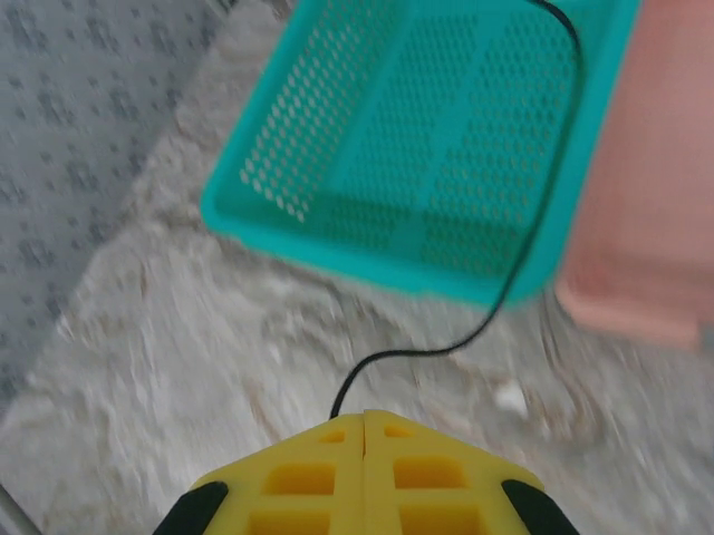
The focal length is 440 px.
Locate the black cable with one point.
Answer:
(526, 251)

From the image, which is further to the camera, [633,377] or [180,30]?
[180,30]

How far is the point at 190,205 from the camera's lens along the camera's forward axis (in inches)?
20.04

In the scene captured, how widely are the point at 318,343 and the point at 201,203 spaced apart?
14.9cm

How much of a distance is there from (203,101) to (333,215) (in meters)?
0.30

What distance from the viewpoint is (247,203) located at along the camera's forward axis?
0.36 meters

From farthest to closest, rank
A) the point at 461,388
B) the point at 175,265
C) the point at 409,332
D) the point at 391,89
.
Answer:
the point at 175,265 → the point at 391,89 → the point at 409,332 → the point at 461,388

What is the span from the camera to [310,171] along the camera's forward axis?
40.4cm

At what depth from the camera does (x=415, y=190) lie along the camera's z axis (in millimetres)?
381

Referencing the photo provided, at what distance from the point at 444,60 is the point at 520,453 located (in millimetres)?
351

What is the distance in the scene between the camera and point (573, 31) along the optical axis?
1.200ft

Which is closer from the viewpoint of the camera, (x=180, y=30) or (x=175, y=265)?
(x=175, y=265)

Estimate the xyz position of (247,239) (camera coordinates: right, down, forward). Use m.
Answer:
(-0.078, -0.020, 0.306)

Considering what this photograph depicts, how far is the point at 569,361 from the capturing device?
0.29 m

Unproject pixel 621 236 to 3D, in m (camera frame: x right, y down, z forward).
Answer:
(0.182, -0.022, 0.298)

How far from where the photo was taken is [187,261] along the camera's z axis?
477mm

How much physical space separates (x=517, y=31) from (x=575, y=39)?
0.06 m

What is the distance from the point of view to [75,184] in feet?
1.89
